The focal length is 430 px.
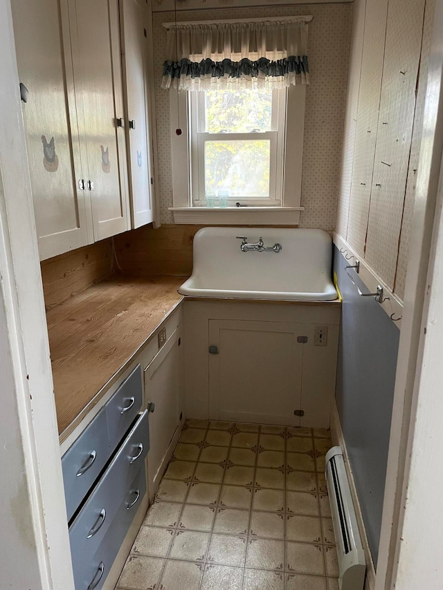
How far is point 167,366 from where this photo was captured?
6.63 ft

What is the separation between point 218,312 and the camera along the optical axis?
90.4 inches

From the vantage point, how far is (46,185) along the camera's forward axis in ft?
4.41

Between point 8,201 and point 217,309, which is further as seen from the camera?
point 217,309

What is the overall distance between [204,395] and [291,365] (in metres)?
0.52

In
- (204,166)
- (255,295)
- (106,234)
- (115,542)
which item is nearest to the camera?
(115,542)

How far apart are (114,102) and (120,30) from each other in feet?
1.21

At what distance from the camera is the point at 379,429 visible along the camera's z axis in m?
1.26

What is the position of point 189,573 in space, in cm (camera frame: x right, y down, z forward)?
(-11, 98, 151)

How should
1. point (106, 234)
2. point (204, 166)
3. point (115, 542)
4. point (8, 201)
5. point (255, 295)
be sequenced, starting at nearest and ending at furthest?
point (8, 201), point (115, 542), point (106, 234), point (255, 295), point (204, 166)

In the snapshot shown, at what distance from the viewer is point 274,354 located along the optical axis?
231 cm

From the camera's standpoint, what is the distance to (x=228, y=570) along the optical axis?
1523 mm

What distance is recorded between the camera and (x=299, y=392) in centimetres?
235

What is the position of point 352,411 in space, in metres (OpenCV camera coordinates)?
(0.54, 0.48, 1.75)

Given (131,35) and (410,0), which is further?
(131,35)

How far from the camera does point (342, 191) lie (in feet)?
7.74

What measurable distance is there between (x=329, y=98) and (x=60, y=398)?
2144 mm

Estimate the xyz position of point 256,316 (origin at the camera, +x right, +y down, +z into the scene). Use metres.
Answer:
(0.19, 0.11, 2.28)

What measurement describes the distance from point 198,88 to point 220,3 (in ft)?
1.48

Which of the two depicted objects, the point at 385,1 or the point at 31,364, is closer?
the point at 31,364

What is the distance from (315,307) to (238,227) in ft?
2.47

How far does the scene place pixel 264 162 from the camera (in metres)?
2.64

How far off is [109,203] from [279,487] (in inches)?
58.6
